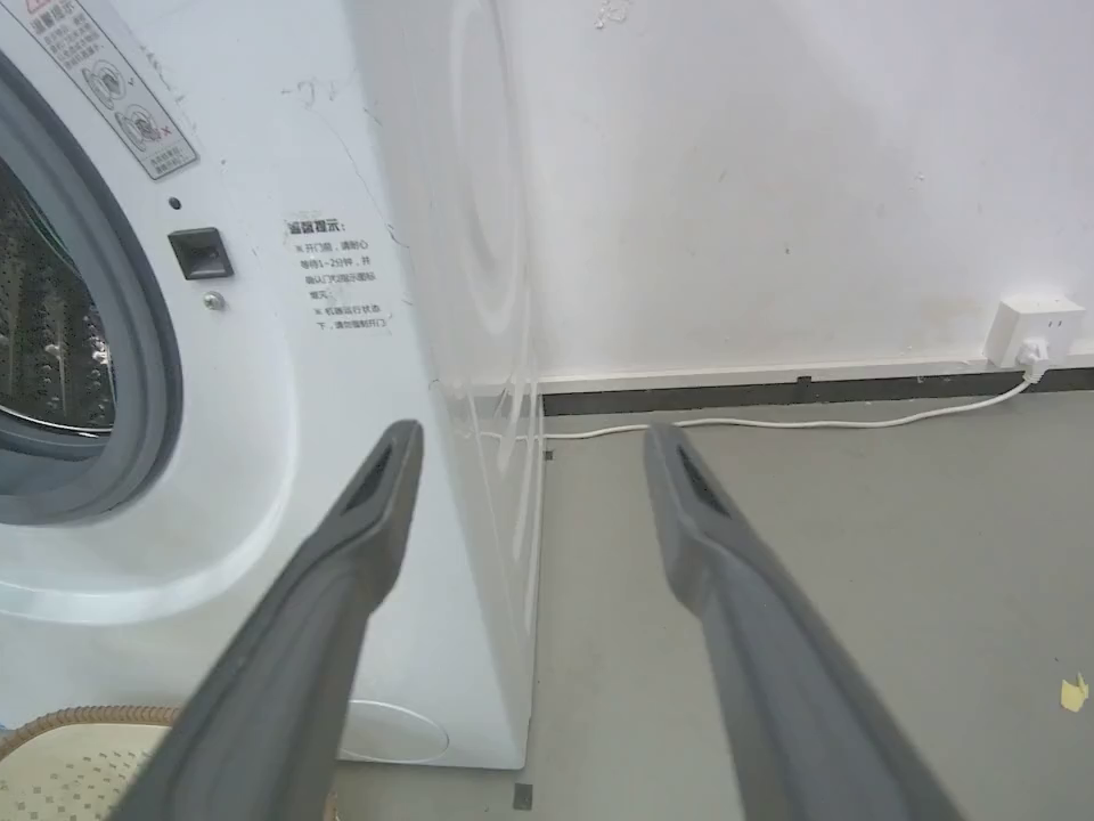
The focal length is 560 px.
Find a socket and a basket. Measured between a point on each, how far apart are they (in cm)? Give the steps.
Socket: at (1034, 317), depth ≈ 72.4 cm
Basket: at (56, 773), depth ≈ 42.9 cm
Offset across the image ≈ 114.4 cm
Depth offset = 72.4 - 42.9 = 29.5 cm
Distance = √(offset across the image² + depth offset²) = √(114.4² + 29.5²) = 118.1 cm
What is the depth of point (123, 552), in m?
0.37
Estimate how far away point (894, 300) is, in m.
0.74
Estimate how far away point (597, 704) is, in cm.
53.4
